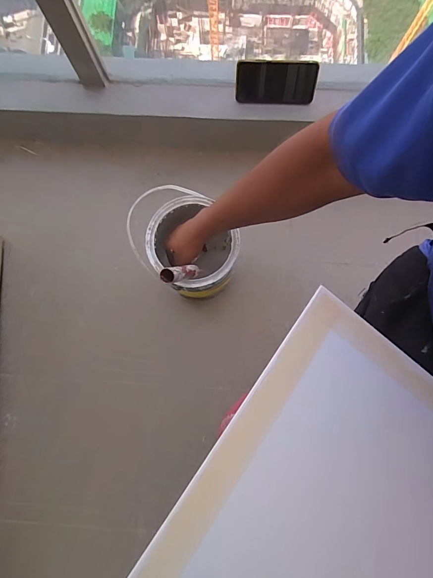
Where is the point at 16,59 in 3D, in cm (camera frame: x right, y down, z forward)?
(-44.5, -51.0, 72.0)

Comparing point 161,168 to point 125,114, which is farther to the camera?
point 161,168

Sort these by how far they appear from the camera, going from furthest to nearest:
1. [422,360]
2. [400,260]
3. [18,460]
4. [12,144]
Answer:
[12,144] > [18,460] > [400,260] > [422,360]

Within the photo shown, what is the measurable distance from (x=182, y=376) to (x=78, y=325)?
0.268 m

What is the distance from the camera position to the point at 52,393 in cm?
72.0

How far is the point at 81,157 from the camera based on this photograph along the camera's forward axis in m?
0.766

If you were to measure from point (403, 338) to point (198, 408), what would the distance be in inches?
19.31

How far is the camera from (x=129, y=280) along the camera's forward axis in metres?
0.754

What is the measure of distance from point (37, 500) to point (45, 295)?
1.440 feet

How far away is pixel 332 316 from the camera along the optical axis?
0.261 meters

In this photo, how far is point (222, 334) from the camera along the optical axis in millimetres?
741

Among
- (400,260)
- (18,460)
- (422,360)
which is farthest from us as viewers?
(18,460)

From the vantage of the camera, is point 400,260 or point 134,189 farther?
point 134,189

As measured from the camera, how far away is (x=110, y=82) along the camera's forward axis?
2.351ft

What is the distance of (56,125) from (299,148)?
2.104 feet

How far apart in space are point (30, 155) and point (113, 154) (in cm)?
21.6

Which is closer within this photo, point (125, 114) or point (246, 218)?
point (246, 218)

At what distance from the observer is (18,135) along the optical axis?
81.7 cm

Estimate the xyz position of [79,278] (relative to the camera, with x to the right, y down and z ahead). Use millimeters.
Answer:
(-316, -24, 745)

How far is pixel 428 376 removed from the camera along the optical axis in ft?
0.867

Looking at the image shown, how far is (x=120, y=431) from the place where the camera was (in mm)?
696

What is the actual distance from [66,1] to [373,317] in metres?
0.693

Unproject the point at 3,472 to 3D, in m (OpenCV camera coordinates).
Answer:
(-0.459, 0.394, 0.697)
